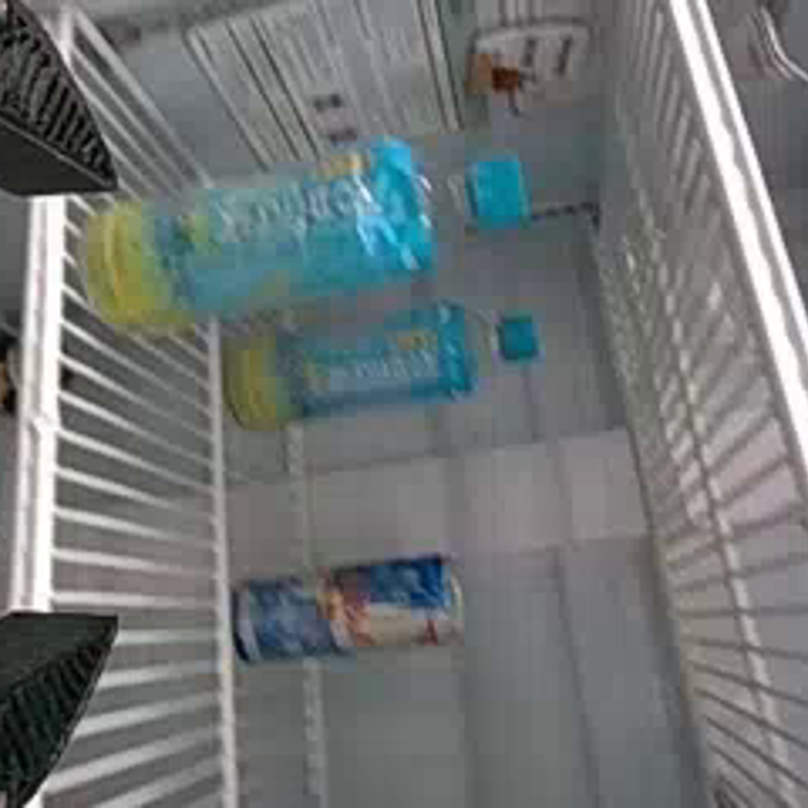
I'm curious how wide the can at pixel (388,604) is. about 4.9cm
How long is the can at pixel (388,604), measured along its longest visible side? about 13.4cm
